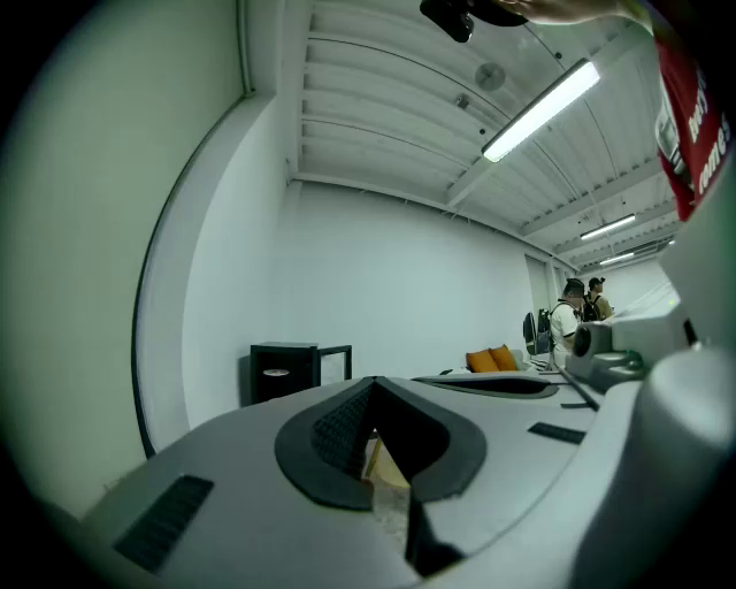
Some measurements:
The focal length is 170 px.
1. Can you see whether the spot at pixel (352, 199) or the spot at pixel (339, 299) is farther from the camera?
the spot at pixel (352, 199)
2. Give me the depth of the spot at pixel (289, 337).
4.6 feet
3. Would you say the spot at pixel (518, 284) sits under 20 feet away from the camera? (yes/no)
yes
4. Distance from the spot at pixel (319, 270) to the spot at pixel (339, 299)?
1.1 feet
